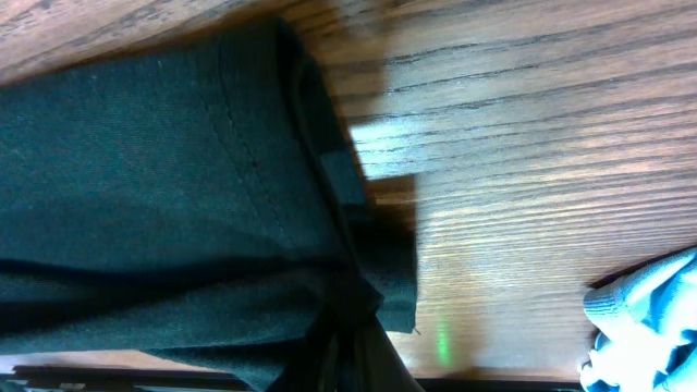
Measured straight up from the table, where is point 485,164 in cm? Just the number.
0.0
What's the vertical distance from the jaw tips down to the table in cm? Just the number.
5.3
